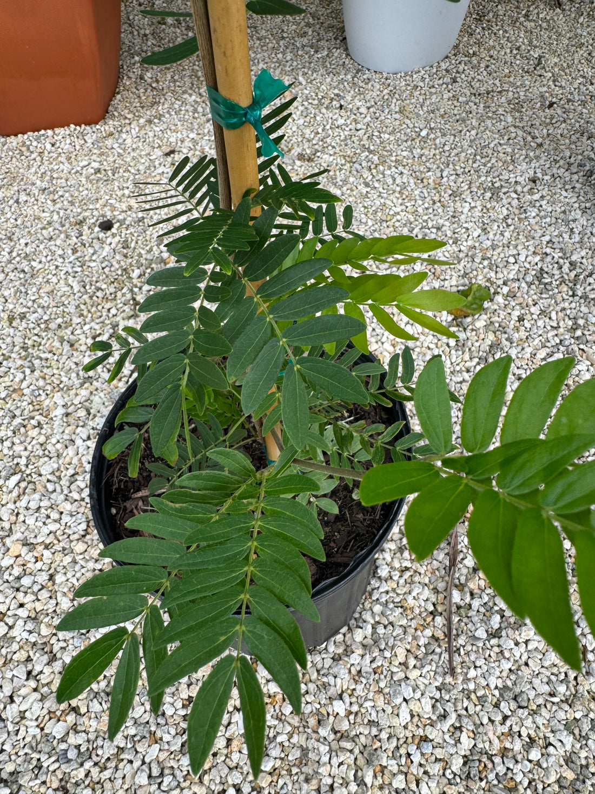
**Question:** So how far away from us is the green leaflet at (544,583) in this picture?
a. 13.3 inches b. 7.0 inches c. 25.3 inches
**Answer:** a.

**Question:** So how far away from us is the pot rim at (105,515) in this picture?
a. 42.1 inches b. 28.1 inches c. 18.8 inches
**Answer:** b.

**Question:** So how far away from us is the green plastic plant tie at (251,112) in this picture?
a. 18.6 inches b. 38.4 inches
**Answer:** a.

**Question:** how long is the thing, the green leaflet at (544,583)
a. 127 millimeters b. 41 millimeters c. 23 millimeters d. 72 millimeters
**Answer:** d.

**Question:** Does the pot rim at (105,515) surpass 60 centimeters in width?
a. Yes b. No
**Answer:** b.

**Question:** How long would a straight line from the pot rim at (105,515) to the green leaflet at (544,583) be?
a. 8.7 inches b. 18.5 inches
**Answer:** b.

